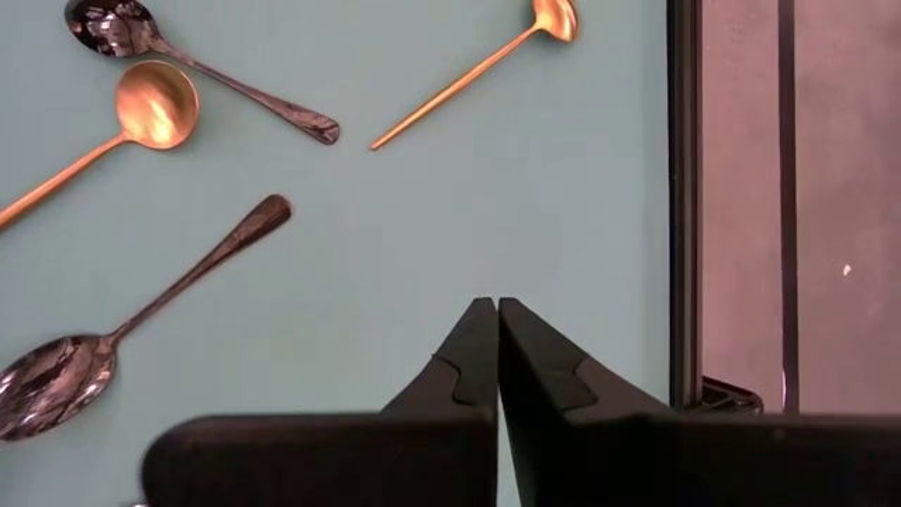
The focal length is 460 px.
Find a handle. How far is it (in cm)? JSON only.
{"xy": [271, 213], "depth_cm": 30.4}
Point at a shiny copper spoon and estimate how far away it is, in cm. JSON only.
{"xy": [58, 379], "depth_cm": 25.8}
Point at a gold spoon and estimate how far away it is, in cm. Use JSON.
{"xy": [555, 26], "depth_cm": 35.2}
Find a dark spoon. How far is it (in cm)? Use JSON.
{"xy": [110, 23], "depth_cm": 27.3}
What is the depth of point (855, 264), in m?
1.585
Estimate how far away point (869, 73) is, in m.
1.633
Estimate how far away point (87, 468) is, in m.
0.272
